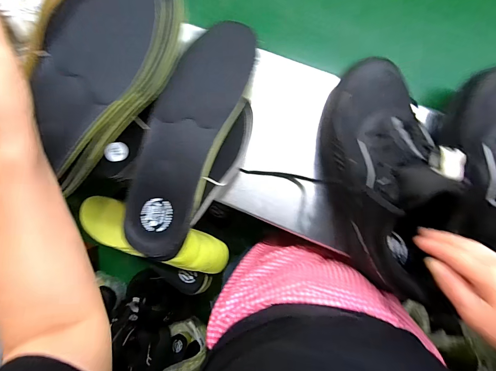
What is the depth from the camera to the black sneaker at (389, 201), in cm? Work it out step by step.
Edges: (361, 59), (445, 316)
Actual size across the view ≈ 32.1 cm
Size in the image = √((445 − 361)² + (316 − 59)²) = 270 px
Focal length ≈ 290 px
Distance from the camera = focal length × actual size ÷ size in the image = 290 × 32.1 ÷ 270 = 34.5 cm
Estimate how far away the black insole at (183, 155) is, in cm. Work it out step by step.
Edges: (231, 20), (145, 255)
Actual size across the view ≈ 31.8 cm
Size in the image = √((231 − 145)² + (255 − 20)²) = 250 px
Distance from the camera = focal length × actual size ÷ size in the image = 290 × 31.8 ÷ 250 = 36.9 cm
